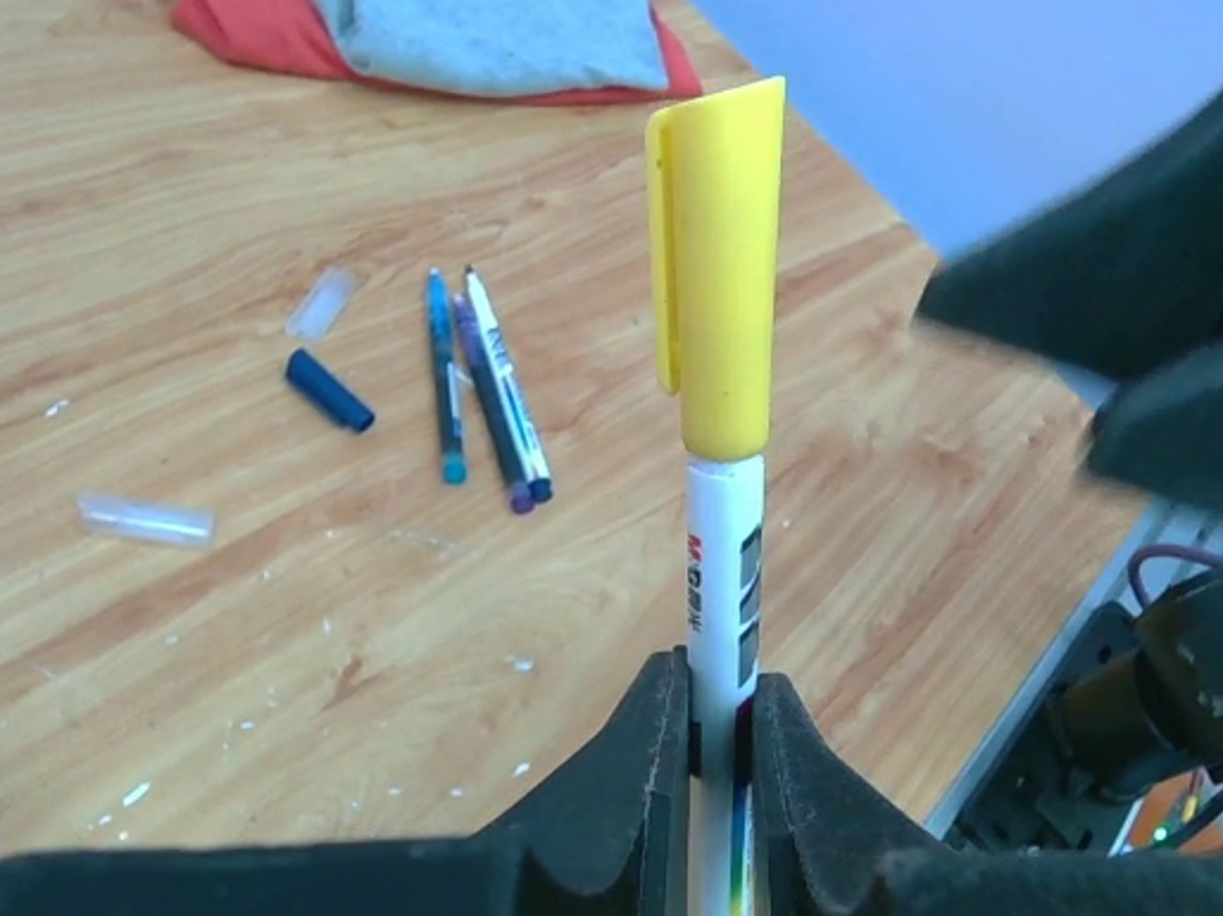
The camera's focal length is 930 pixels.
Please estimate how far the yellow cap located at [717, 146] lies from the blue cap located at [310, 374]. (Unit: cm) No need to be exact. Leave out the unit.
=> 34
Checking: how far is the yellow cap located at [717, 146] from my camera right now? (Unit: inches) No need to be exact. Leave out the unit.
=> 4
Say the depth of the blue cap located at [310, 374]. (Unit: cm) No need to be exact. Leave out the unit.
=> 38
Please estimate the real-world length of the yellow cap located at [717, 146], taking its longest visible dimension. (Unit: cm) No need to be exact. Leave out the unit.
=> 4
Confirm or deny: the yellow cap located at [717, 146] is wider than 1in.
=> No
